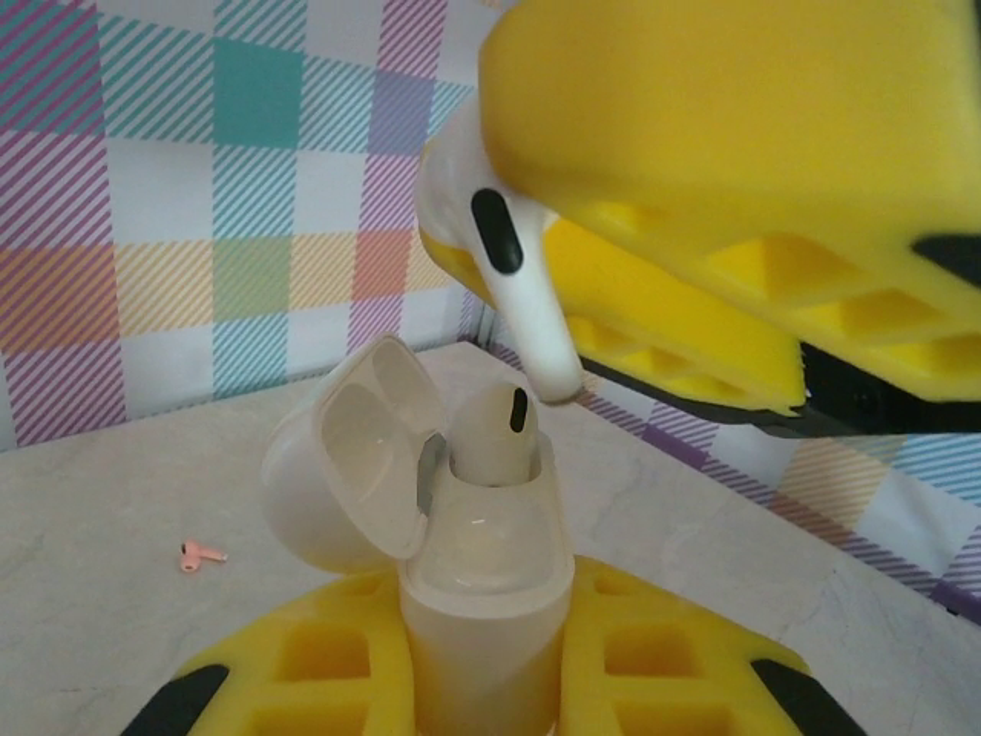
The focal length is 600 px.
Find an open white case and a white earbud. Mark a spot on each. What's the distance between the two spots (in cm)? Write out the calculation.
Open white case: at (483, 538), depth ≈ 7.4 cm
White earbud: at (515, 292), depth ≈ 5.7 cm
Gap across the image ≈ 2.8 cm
Depth gap = 7.4 - 5.7 = 1.7 cm
Total distance = sqrt(gap across the image^2 + depth gap^2) = sqrt(2.8^2 + 1.7^2) = 3.3 cm
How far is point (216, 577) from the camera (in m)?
0.43
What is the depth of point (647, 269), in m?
0.08
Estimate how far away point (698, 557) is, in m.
0.55
